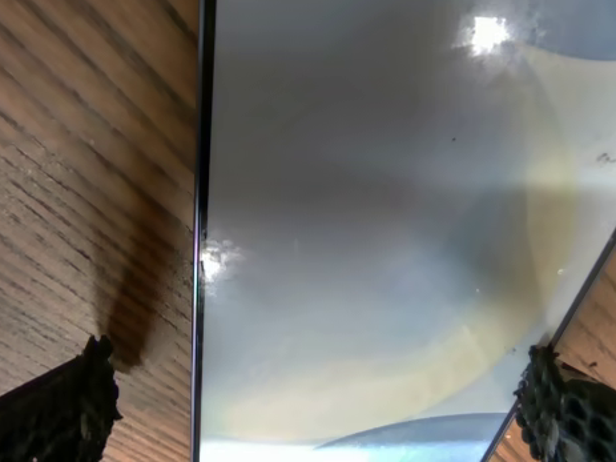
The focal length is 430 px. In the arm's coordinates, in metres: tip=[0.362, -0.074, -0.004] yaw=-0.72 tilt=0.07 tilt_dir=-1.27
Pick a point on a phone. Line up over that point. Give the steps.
Phone: at (443, 120)
Where the gripper would land: (318, 354)
Error right in the image ≈ 0.022 m
Error up in the image ≈ 0.055 m
Image right, in the arm's axes = (cos(yaw), sin(yaw)) = (cos(-0.72), sin(-0.72)) = (0.752, -0.659)
Image up, in the arm's axes = (-sin(yaw), cos(yaw)) = (0.659, 0.752)
Move = error right × image right + error up × image up = 0.022 × (0.752, -0.659) + 0.055 × (0.659, 0.752) = (0.053, 0.027) m
Target = tip + move = (0.362, -0.074) + (0.053, 0.027) = (0.415, -0.047) m
Length of the move = √(0.053² + 0.027²) = 0.059 m
Already lined up (within 0.02 m)? 0.059 ≥ 0.02, so no
